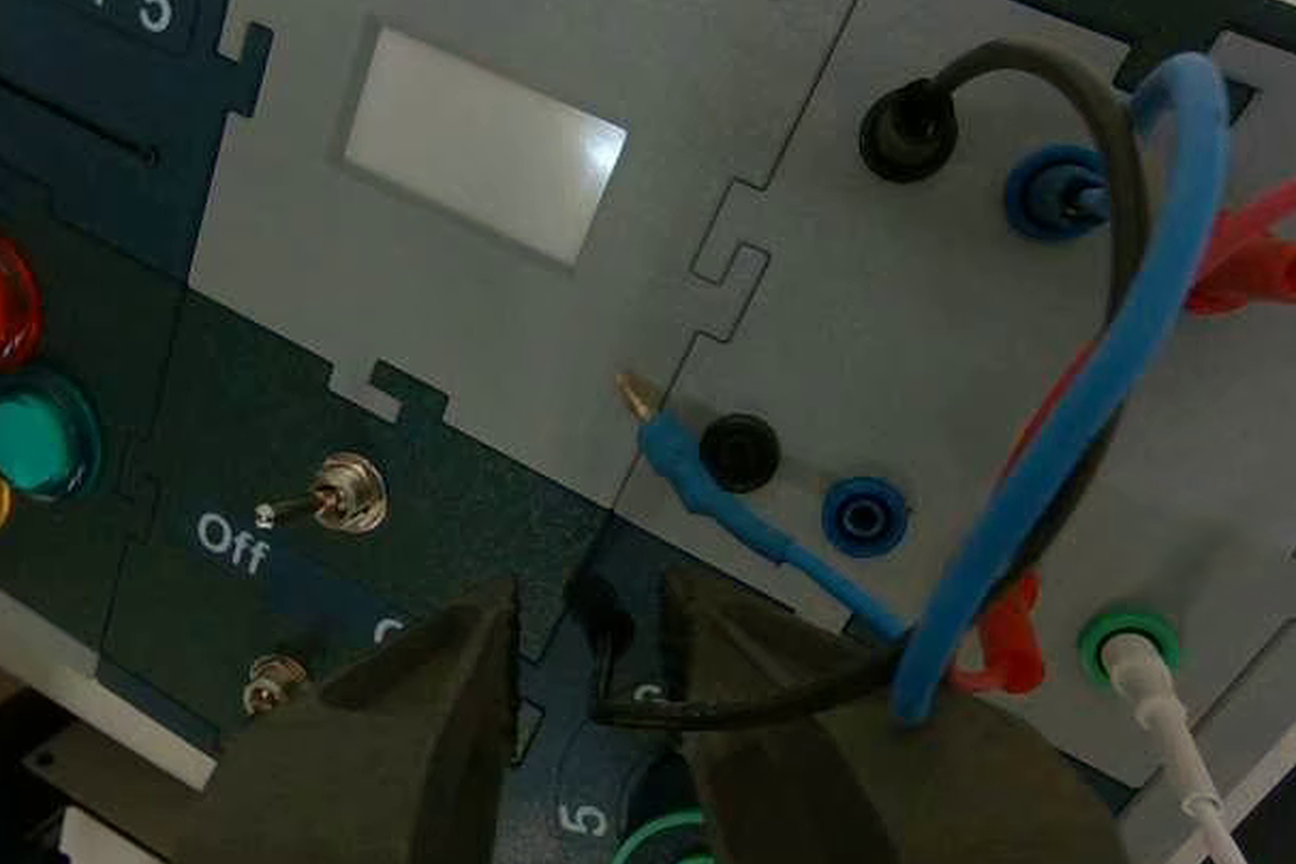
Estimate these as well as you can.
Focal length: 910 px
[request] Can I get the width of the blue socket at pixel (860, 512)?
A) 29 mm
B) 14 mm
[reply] B
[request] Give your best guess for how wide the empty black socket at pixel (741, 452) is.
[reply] 14 mm.
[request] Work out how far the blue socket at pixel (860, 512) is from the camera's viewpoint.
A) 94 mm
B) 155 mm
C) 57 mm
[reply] B
